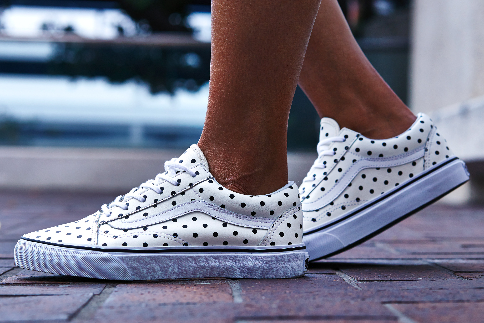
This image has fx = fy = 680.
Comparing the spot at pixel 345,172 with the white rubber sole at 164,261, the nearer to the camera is the white rubber sole at 164,261.
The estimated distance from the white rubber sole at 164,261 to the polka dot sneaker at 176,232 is 30mm.
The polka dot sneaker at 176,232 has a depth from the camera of 650mm.
